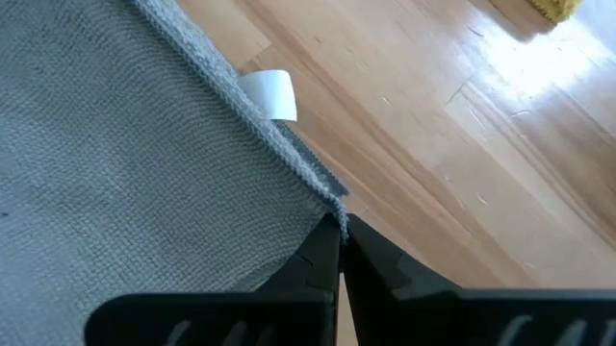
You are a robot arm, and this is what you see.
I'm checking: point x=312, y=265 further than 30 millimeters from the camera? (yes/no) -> Yes.
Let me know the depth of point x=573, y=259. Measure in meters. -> 0.170 meters, roughly.
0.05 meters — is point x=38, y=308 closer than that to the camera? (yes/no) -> No.
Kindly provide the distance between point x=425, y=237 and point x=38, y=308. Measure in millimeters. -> Around 156 millimeters, point to point.
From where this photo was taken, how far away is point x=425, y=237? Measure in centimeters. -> That's 15.2 centimeters.
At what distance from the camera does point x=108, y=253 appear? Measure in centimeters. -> 11.3 centimeters.
